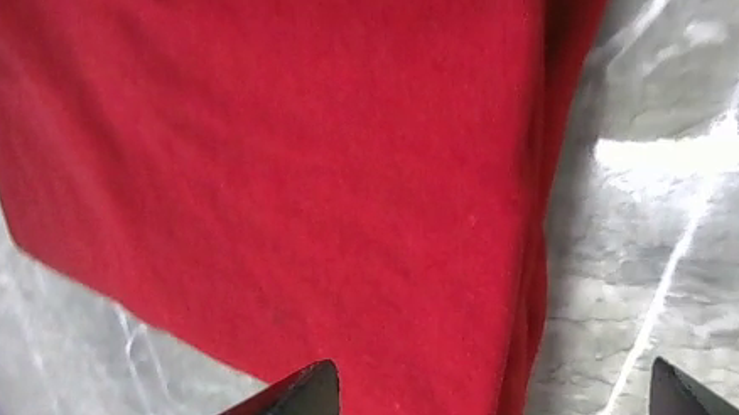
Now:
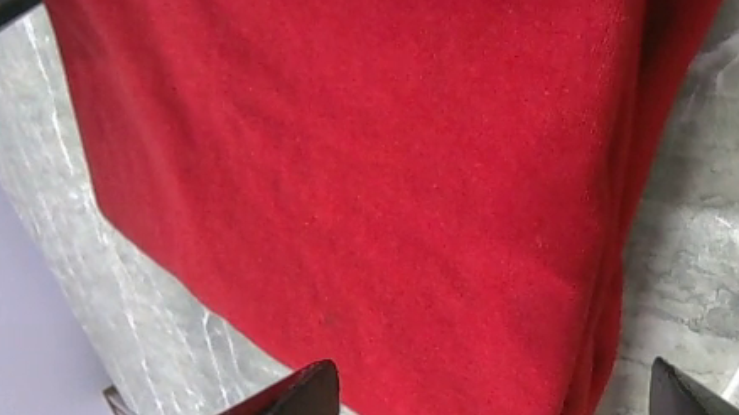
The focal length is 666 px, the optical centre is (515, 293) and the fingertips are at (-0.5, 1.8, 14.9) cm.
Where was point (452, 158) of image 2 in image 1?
[387, 155]
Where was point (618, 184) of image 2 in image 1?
[536, 164]
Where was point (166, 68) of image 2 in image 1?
[91, 93]
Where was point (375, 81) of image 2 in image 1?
[310, 92]
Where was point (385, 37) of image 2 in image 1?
[318, 52]
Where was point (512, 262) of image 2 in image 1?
[449, 242]
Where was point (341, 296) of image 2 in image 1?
[288, 293]
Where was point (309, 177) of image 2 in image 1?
[248, 186]
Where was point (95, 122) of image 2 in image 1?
[5, 151]
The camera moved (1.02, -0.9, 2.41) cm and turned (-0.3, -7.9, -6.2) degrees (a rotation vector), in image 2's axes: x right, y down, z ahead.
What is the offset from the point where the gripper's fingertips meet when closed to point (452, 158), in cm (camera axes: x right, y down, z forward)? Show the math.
Match in image 1: (387, 155)
Lens distortion: small
Corrected for the turn = (387, 155) rotated by (0.3, 7.9, 6.2) degrees = (496, 146)
Parallax in x = 496 − 452 = 44 px
Pixels from centre = 496 − 515 = -19 px
Depth = (focal length × move right − pixels from centre × move ahead) / parallax = (666 × 1.02 − (-19) × 2.41) / 44 = (679.32 − (-45.79)) / 44 = 725.11 / 44 = 16.5 cm
Right of the camera = (x − centre x) × depth / focal length = (452 − 515) × 16.5 / 666 = -1.6 cm
Down from the camera = (y − centre y) × depth / focal length = (158 − 293) × 16.5 / 666 = -3.3 cm
From the fingertips = (right, down, depth) − fingertips = (-1.6, -3.3, 16.5) − (-0.5, 1.8, 14.9) = (-1.1, -5.1, 1.6) cm
Would the fingertips close on that exact spot? no
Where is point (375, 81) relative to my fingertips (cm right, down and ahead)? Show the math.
Match in image 1: (310, 92)
Lens distortion: small
Corrected for the turn = (310, 92) rotated by (0.3, 7.9, 6.2) degrees = (429, 79)
Parallax in x = 429 − 375 = 54 px
Pixels from centre = 429 − 515 = -86 px
Depth = (focal length × move right − pixels from centre × move ahead) / parallax = (666 × 1.02 − (-86) × 2.41) / 54 = (679.32 − (-207.26)) / 54 = 886.58 / 54 = 16.4 cm
Right of the camera = (x − centre x) × depth / focal length = (375 − 515) × 16.4 / 666 = -3.4 cm
Down from the camera = (y − centre y) × depth / focal length = (81 − 293) × 16.4 / 666 = -5.2 cm
From the fingertips = (right, down, depth) − fingertips = (-3.4, -5.2, 16.4) − (-0.5, 1.8, 14.9) = (-2.9, -7.0, 1.5) cm
Would the fingertips close on that exact spot? no
